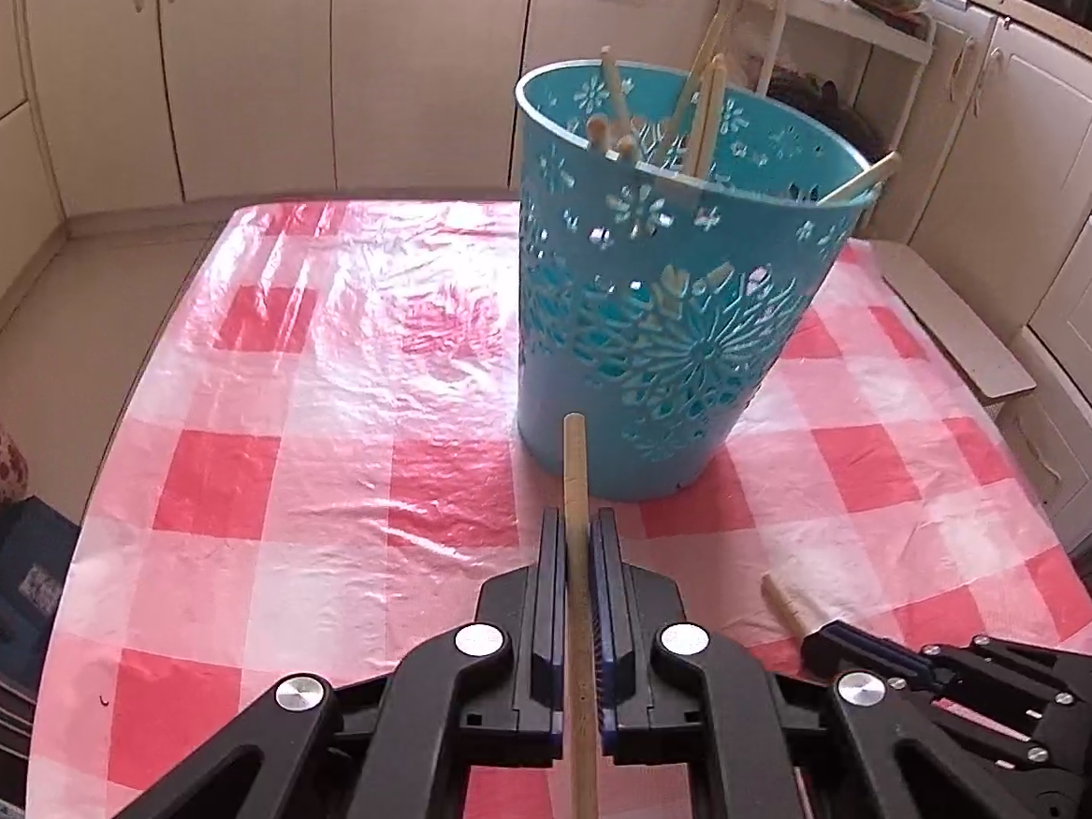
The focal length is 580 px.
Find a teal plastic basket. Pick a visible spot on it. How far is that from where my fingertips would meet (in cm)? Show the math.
Where the fingertips would meet: at (566, 529), depth ≈ 13.1 cm
Teal plastic basket: at (665, 334), depth ≈ 17.6 cm
Ahead = object depth − fingertip depth = 17.6 − 13.1 = 4.5 cm
Right of the fingertips ≈ 3.0 cm
Down from the fingertips ≈ -4.8 cm
Distance = √(ahead² + right² + down²) = √(4.5² + 3.0² + (-4.8)²) = 7.2 cm
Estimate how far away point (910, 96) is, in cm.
89.4
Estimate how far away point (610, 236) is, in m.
0.159
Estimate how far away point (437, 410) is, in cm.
27.6
